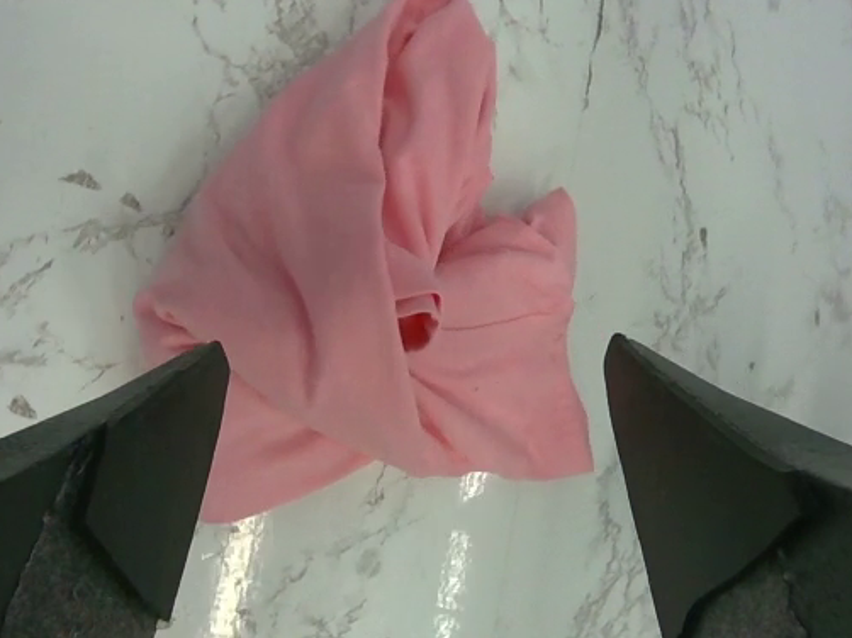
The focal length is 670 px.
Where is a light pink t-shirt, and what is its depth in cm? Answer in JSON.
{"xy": [362, 294], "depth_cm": 23.6}
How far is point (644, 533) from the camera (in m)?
0.13
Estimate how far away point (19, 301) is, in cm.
25.3
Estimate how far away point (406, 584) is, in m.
0.32
